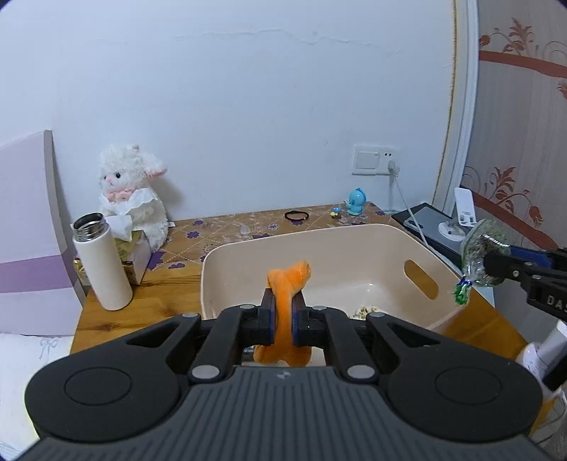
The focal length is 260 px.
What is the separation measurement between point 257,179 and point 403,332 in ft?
1.95

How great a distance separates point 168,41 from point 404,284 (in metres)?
0.65

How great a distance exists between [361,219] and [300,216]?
0.16 meters

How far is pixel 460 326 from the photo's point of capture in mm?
347

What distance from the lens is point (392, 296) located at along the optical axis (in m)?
0.40

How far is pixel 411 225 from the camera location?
27.95 inches

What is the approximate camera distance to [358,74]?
1.888 feet

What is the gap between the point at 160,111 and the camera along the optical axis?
1.599 ft

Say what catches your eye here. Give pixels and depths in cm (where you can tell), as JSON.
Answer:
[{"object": "hair tie", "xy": [296, 215]}, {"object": "blue figurine", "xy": [356, 200], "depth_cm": 66.3}, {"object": "beige plastic bin", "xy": [354, 241], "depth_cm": 39.4}, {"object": "cable", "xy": [404, 200]}, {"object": "orange plush toy", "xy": [288, 283], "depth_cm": 13.5}, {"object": "white flask", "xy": [101, 262], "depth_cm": 31.2}]

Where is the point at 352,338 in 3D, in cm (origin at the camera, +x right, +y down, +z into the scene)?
(2.1, 3.4, 7.7)

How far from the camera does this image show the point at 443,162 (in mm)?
802

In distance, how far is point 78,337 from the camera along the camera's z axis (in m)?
0.29

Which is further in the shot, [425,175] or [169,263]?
[425,175]

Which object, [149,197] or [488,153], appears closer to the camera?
[149,197]

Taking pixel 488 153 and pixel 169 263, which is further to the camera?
pixel 488 153

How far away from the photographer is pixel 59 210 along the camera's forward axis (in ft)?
1.57

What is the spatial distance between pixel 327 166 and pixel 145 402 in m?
0.69

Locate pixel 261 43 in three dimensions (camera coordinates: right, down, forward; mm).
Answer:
(-50, -416, 478)
